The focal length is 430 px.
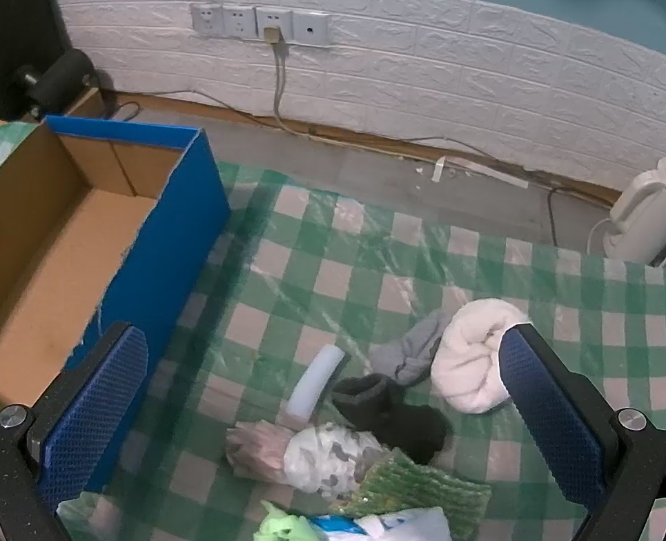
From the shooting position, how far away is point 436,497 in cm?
27.3

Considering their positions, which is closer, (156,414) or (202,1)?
(156,414)

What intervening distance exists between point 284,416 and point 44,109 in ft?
3.420

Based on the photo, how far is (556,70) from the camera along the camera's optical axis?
2.267 ft

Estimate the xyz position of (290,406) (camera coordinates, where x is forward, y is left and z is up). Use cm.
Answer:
(32.5, 3.2, -10.8)

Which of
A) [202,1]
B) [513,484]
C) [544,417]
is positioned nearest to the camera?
[544,417]

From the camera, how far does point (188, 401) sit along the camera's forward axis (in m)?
0.318

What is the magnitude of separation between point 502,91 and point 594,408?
86.2 cm

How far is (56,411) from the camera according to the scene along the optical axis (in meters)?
0.069

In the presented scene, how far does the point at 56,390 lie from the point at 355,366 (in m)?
0.299

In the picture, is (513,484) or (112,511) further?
(513,484)

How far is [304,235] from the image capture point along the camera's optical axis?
0.409 meters

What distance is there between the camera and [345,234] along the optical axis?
41.3cm

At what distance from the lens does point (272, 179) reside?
0.440 metres

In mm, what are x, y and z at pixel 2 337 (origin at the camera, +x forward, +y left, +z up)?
(345, 342, -85)

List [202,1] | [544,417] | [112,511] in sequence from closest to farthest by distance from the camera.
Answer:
1. [544,417]
2. [112,511]
3. [202,1]

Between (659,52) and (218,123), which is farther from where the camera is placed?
(218,123)

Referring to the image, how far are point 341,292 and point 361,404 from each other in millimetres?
122

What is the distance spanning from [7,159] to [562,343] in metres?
0.590

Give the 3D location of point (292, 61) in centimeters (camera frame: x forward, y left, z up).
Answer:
(87.0, 9.1, 46.6)

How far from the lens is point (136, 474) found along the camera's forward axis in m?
0.284

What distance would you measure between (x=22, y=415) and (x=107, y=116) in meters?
1.268

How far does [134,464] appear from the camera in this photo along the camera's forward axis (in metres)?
0.290
